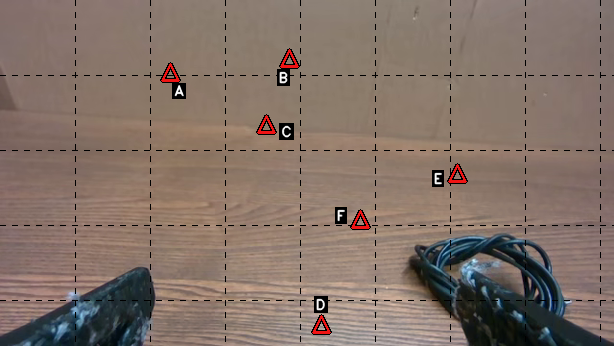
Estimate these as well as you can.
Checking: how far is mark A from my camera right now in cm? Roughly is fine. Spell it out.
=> fifty-six centimetres
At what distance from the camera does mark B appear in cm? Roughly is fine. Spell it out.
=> fifty-five centimetres
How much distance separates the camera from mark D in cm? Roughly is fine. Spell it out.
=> twenty-six centimetres
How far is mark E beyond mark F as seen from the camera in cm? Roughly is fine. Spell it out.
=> thirteen centimetres
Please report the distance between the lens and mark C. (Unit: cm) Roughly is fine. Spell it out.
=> sixty-one centimetres
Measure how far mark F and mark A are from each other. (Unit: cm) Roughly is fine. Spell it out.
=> forty-three centimetres
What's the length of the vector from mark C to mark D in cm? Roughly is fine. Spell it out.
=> forty-two centimetres
